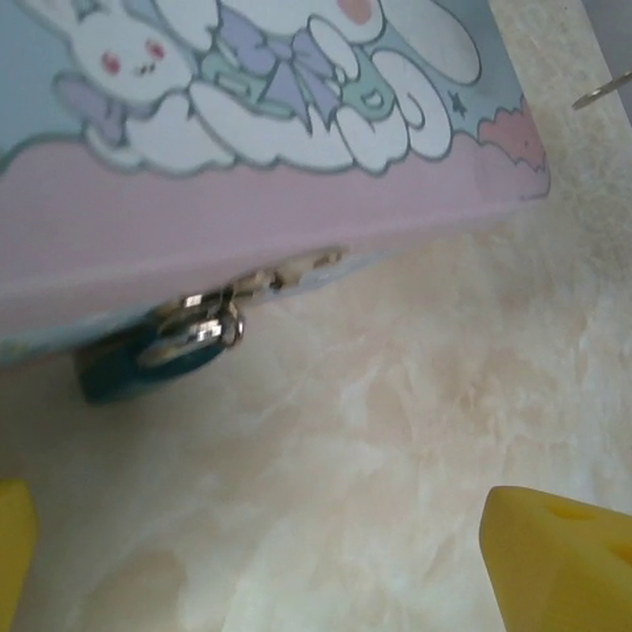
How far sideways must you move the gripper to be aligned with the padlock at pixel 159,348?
0.018 m to the left.
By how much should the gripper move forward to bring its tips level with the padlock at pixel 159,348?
0.011 m.
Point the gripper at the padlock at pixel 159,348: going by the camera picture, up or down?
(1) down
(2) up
2
